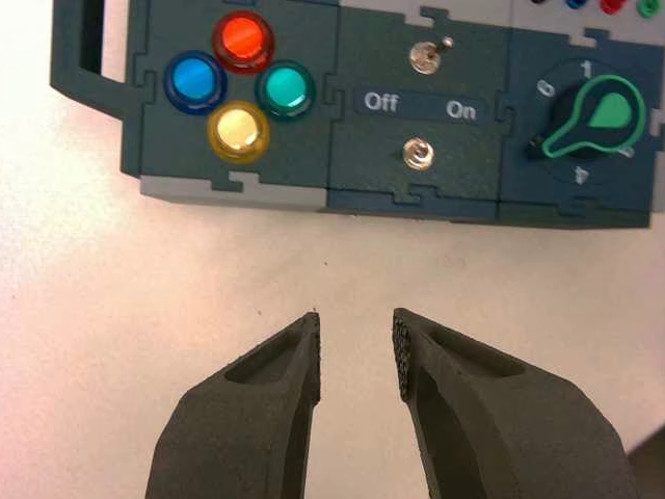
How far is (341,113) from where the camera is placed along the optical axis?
24.7 cm

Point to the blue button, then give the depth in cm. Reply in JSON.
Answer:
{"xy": [196, 80], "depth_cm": 23.0}

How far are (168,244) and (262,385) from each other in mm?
258

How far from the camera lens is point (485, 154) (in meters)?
0.259

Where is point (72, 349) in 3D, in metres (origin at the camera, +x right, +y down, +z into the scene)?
(-0.186, 0.072, 0.316)

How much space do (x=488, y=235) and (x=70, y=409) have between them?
0.337 m

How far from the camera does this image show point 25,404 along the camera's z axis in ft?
1.029

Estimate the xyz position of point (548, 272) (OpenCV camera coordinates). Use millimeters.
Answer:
(172, 19, 360)

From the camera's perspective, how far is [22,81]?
30.5 cm

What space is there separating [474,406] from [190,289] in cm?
27.6

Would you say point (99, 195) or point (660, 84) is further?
point (99, 195)

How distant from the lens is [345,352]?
342 millimetres

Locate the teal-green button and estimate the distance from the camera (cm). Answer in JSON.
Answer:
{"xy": [285, 88], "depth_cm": 23.5}

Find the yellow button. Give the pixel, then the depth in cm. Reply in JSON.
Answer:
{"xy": [238, 131], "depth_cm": 23.4}

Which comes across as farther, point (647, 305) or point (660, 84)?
point (647, 305)

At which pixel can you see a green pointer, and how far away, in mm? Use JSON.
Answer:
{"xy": [594, 116], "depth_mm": 244}

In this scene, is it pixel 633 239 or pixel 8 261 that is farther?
pixel 633 239

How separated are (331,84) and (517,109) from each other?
0.356ft

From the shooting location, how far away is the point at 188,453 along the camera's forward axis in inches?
2.73

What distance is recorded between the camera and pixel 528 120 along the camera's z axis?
26.1 centimetres

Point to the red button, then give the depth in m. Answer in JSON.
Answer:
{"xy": [242, 41], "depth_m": 0.231}

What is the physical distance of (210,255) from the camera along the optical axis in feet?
1.070
